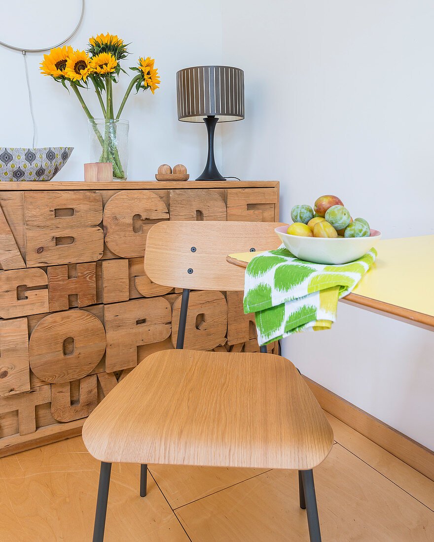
distance from the green and white tea towel at pixel x=297, y=292 to the white ceramic bowl at pixel x=327, y=247?
=> about 0.4 ft
Whats the length of the bowl of fruit at pixel x=326, y=233
=> about 0.8 ft
